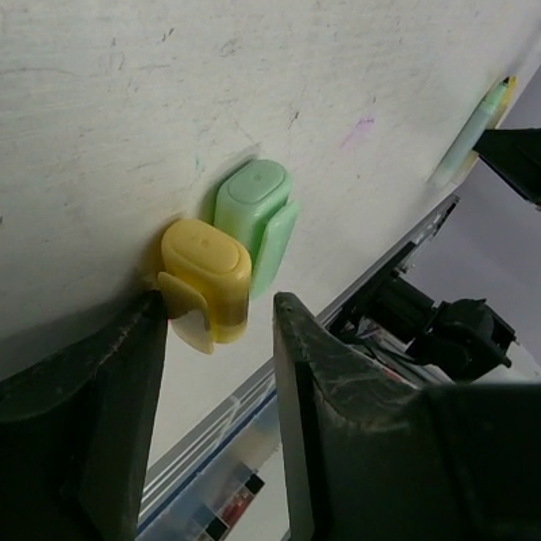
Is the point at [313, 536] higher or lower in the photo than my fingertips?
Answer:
Lower
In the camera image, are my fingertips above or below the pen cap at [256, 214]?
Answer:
Below
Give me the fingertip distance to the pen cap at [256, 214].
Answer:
2.9 cm
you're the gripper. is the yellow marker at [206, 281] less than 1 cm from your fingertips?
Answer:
No
